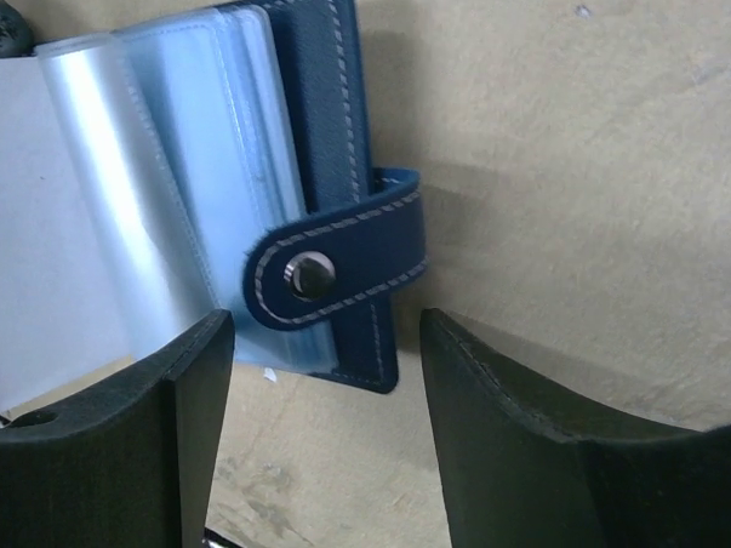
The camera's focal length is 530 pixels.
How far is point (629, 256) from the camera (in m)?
0.126
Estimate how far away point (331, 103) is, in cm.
11.5
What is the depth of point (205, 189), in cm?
13.1
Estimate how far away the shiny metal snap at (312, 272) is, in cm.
11.9
